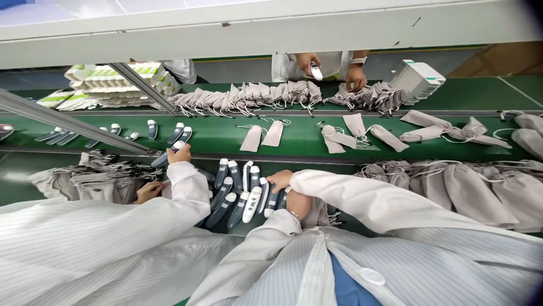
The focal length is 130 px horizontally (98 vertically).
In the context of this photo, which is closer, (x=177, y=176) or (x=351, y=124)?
(x=177, y=176)

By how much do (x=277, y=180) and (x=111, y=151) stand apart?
871mm

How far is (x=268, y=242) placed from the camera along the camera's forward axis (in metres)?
0.290

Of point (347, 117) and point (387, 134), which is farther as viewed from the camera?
point (347, 117)

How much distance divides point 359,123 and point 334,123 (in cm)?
10.4

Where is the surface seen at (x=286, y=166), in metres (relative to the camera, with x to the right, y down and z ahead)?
(0.086, 0.083, 0.651)

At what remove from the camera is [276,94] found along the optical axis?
0.750m

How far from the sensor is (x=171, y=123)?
775 mm

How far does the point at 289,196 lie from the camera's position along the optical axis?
1.350ft

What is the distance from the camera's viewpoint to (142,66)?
0.729 meters

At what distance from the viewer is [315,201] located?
1.409 ft

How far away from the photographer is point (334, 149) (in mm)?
567

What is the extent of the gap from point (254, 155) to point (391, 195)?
1.505 ft

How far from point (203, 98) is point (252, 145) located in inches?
20.46

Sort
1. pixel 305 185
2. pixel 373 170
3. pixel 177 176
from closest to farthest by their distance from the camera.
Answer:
pixel 305 185 < pixel 177 176 < pixel 373 170

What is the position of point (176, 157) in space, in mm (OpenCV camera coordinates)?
(-310, 16, 450)

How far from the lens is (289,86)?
757 millimetres

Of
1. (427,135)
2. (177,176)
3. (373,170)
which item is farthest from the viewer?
(427,135)

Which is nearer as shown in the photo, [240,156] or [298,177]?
[298,177]

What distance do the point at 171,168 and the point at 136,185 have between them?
0.931 feet

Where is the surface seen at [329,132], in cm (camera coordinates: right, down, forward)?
(24.4, -11.3, 53.7)

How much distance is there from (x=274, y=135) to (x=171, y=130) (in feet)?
1.914

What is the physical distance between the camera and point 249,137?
61.2 centimetres
